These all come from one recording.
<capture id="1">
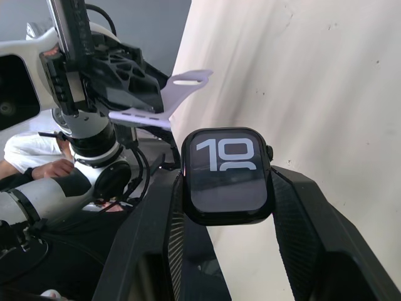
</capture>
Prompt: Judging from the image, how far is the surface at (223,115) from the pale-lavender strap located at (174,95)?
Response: 6.9 in

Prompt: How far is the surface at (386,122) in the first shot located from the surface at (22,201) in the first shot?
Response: 14.4 in

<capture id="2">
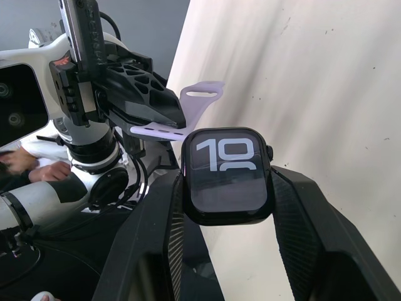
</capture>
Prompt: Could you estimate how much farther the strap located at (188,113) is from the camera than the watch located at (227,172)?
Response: 1.3 in

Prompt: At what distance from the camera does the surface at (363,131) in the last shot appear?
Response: 5.0 in

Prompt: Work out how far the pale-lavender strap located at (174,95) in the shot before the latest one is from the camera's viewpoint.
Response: 5.3 in

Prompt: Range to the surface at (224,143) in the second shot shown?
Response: 4.0 in

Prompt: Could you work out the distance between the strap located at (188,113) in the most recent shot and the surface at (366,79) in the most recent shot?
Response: 3.9 in

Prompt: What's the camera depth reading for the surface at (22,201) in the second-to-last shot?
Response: 11.7 in

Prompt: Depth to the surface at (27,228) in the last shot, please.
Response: 11.2 in

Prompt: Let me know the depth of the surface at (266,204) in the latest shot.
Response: 3.5 in

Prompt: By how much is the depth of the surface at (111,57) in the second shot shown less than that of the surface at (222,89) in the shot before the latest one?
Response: 6.5 in

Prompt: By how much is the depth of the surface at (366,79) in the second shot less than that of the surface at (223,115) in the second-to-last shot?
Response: 6.8 in

